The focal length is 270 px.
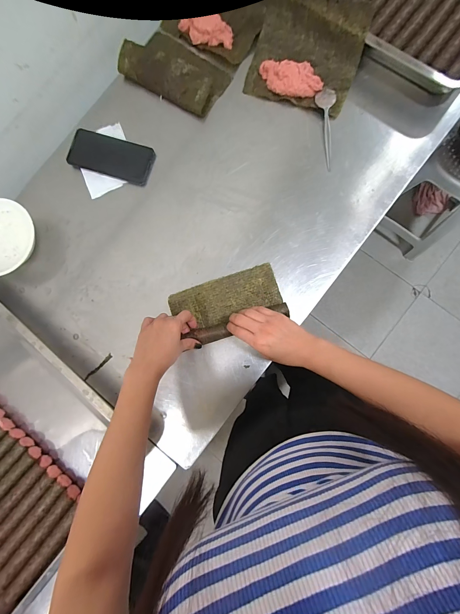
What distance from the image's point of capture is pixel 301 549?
0.146 meters

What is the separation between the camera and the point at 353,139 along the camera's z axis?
505 millimetres

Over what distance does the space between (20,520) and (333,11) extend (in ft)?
3.381

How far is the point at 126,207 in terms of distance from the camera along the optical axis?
20.67 inches

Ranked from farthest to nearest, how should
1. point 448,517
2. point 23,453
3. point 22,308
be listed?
point 22,308 > point 23,453 > point 448,517

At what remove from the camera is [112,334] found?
0.498 metres

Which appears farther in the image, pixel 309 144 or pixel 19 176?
pixel 19 176

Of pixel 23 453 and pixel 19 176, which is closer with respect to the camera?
pixel 23 453

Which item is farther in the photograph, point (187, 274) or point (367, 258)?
point (367, 258)

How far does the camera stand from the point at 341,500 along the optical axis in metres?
0.162

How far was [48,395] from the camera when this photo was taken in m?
0.488

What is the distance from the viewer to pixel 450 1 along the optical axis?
1.632ft

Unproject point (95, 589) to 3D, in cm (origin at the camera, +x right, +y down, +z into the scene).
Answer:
(-12.4, 26.1, 24.8)

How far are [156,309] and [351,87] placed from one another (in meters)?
0.571

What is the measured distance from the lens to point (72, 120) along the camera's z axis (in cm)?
57.1

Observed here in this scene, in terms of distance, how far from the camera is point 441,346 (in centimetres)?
118.2

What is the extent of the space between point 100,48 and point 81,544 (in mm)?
799

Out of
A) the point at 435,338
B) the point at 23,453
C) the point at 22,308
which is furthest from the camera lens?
the point at 435,338

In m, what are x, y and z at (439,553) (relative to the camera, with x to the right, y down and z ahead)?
(0.097, 0.114, 0.124)

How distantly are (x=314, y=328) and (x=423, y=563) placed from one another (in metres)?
1.101

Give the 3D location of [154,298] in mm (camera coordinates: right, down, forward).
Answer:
(-143, -15, 505)

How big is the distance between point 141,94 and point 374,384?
26.57 inches

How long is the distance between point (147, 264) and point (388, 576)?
49.3cm
